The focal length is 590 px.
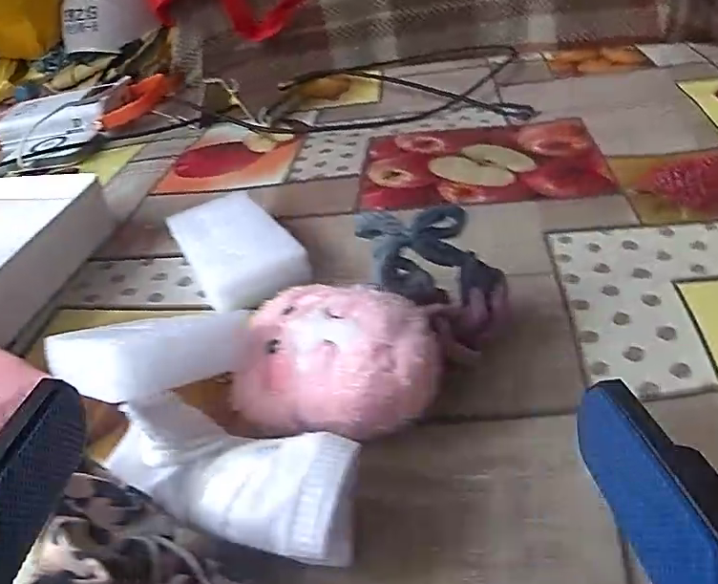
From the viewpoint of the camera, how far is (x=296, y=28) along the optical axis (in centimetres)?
66.2

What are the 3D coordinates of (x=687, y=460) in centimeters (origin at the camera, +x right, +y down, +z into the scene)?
(5.2, 2.8, 8.1)

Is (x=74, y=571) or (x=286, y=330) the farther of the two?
(x=286, y=330)

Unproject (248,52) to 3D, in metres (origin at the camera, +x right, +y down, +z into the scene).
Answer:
(-0.138, -0.299, 0.688)

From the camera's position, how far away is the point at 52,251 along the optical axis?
11.98 inches

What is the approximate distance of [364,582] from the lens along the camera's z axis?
16.2cm

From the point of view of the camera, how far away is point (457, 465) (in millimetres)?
193

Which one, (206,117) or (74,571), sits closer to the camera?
(74,571)

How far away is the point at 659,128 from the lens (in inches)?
14.63

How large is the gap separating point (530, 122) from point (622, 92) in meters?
0.10

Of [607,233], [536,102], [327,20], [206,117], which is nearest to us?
[607,233]

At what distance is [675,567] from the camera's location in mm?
72

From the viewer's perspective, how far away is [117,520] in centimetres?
14.5

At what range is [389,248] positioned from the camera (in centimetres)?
22.0

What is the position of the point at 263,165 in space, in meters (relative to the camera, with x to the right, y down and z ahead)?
(-0.070, -0.091, 0.420)

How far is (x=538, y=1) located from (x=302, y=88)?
293 millimetres

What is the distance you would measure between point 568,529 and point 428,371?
0.07m

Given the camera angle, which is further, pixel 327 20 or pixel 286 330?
pixel 327 20

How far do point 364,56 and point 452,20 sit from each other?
4.58 inches

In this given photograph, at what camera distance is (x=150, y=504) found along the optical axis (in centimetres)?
15.6

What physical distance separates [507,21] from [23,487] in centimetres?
67.2

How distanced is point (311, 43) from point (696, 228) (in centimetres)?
53.3

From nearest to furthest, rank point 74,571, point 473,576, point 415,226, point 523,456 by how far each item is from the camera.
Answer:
point 74,571
point 473,576
point 523,456
point 415,226
